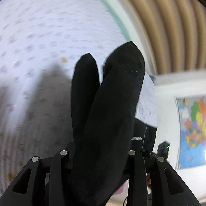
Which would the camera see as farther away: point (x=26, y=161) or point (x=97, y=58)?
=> Point (x=97, y=58).
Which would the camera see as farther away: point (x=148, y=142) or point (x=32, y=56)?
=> Point (x=148, y=142).
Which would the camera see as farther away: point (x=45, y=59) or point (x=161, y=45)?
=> Point (x=161, y=45).
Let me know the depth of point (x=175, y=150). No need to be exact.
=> 34 inches.
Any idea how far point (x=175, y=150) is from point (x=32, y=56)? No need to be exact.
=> 57 inches.
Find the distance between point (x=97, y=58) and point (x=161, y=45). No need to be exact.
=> 34 inches.
